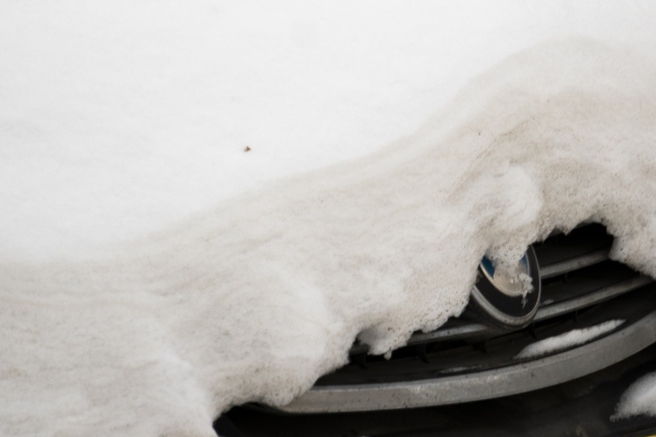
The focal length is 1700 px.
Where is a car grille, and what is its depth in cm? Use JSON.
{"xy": [502, 349], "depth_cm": 268.5}
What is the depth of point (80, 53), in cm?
246.4
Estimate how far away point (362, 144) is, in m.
2.503
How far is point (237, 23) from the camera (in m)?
2.534
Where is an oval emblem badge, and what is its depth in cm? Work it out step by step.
Pixel: (506, 293)
Opposite edges: (471, 317), (538, 272)
Apparent size = √((538 - 471)² + (317 - 272)²) = 81 px
Physical size ≈ 12.5 cm
Distance = focal length · physical size / apparent size = 1700 · 12.5 / 81 = 262.3 cm
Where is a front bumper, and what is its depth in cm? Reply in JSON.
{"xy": [587, 431], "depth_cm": 269.4}
